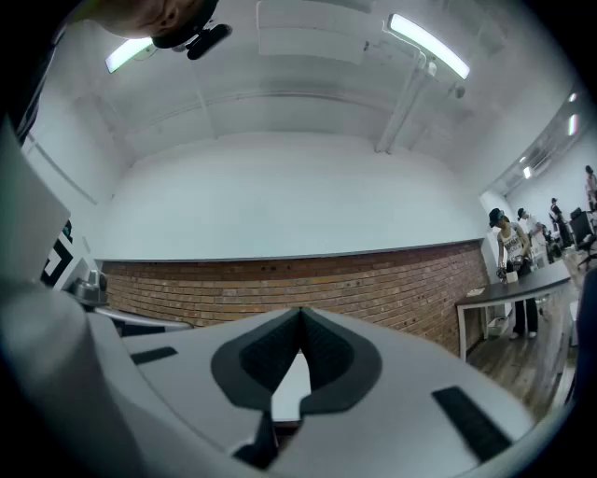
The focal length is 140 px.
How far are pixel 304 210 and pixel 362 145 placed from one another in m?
1.478

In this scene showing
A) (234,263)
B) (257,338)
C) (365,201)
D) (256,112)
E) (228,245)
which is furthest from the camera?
(256,112)

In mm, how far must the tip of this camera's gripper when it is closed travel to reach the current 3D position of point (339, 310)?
1039

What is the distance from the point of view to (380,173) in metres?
1.452

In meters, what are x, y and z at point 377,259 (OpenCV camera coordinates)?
(0.681, 0.180, 1.162)

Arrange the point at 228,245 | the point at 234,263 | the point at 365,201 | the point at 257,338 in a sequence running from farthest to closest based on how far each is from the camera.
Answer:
the point at 365,201
the point at 234,263
the point at 228,245
the point at 257,338

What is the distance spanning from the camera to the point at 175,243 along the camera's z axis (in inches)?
37.20

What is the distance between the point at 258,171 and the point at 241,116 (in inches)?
38.00

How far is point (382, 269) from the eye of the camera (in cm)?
112.7

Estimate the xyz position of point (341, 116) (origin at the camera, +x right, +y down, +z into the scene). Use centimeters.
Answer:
(55.0, -165.0, 150.6)

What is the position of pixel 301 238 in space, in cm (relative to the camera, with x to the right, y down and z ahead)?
(0.6, -0.2, 103.6)

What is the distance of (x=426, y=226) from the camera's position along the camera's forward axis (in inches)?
47.02

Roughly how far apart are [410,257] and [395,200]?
0.605 meters

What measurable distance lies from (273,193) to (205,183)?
74.0 cm

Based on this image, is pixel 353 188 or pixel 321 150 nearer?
pixel 353 188

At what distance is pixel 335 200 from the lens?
1.212 m

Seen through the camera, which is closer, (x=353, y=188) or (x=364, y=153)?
(x=353, y=188)

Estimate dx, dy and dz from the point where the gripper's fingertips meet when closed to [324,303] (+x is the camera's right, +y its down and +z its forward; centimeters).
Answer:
(18.0, 43.3, 88.5)

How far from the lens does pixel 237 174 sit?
1274 millimetres

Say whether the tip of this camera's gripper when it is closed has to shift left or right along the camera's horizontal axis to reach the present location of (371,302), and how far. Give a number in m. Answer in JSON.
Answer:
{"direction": "right", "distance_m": 0.575}

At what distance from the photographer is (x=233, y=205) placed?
43.99 inches

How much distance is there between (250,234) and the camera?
101.8 centimetres

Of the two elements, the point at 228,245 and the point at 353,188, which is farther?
the point at 353,188

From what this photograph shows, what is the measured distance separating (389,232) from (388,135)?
4.657 ft

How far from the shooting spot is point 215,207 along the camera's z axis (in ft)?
3.604

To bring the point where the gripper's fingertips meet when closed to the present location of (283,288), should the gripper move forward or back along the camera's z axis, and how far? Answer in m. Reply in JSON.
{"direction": "forward", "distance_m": 0.912}

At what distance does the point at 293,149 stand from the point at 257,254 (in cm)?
128.2
